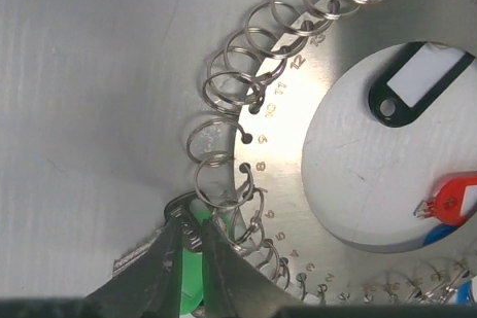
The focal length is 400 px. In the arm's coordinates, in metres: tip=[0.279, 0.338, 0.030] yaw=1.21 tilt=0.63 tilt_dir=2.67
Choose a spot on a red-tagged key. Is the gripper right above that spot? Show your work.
Red-tagged key: pixel (451, 207)
Where the gripper would land: (189, 220)
Gap right in the image ≈ 0.117 m
Gap up in the image ≈ -0.001 m
Image right, in the arm's axes = (cos(yaw), sin(yaw)) = (cos(1.21), sin(1.21)) = (0.353, 0.936)
Image up, in the arm's axes = (-sin(yaw), cos(yaw)) = (-0.936, 0.353)
Move = gap right × image right + gap up × image up = 0.117 × (0.353, 0.936) + (-0.001) × (-0.936, 0.353) = (0.042, 0.109) m
Goal = tip + move = (0.279, 0.338) + (0.042, 0.109) = (0.321, 0.447) m
Distance to move = √(0.042² + 0.109²) = 0.117 m
Lined up (within 0.02 m)? 0.117 ≥ 0.02, so no
